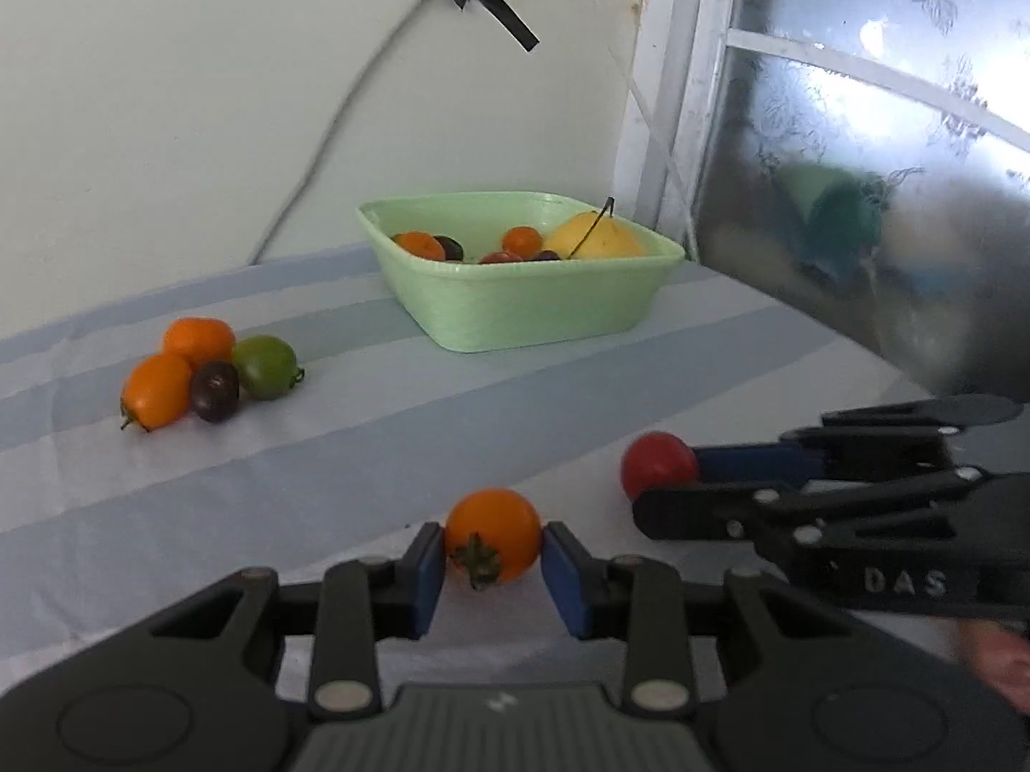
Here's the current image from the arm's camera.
Operator: How far does the red fruit at (658, 461) lie from the point of view of this shot, in cm? A rough figure will do. Number only.
Robot: 18
Operator: I need the width of the orange tomato at (494, 525). [cm] A rough figure will do. Number only.
Robot: 3
Operator: What's the straight distance from the orange tomato at (494, 525) over to the green basket at (474, 308), in cm? A rough figure will do. Number only.
Robot: 14
